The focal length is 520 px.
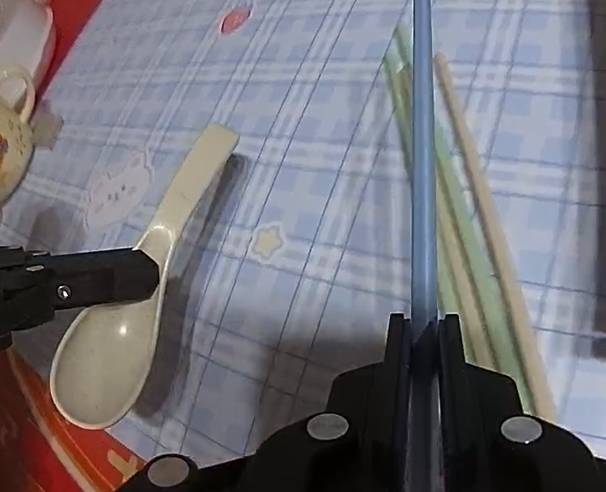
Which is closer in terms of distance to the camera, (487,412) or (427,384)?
(487,412)

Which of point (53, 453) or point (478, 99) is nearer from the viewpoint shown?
point (478, 99)

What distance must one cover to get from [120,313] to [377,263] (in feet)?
0.357

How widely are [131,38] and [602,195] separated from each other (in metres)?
0.381

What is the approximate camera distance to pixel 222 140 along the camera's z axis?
22.8 cm

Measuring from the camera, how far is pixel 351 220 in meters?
0.223

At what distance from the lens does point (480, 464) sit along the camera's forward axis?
0.242ft

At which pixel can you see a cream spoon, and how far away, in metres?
(115, 351), 0.199 metres

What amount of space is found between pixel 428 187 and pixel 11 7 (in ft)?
1.617

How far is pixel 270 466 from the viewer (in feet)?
0.251

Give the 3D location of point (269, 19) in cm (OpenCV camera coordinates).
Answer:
(-2.6, -14.3, 30.9)

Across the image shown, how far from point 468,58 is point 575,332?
0.137 metres

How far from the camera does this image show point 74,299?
0.584 ft

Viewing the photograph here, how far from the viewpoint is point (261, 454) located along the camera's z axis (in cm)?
7.9

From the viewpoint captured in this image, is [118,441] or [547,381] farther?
[118,441]

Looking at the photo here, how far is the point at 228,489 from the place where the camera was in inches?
3.10

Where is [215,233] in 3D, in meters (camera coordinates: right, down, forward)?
(-0.045, -0.006, 0.262)

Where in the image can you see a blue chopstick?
(420, 109)

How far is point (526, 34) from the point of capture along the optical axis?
21.1cm
